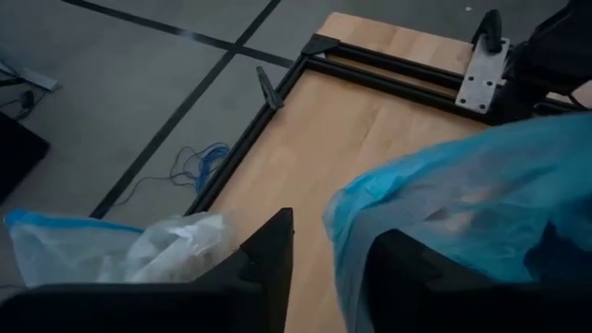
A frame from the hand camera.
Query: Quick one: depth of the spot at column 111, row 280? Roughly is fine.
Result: 14 in
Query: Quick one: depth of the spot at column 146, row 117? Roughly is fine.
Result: 67 in
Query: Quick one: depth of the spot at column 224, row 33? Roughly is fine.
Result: 79 in
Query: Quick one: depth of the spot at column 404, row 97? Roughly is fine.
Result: 21 in
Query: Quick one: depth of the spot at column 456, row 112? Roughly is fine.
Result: 20 in
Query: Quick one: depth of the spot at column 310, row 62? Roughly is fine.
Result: 23 in
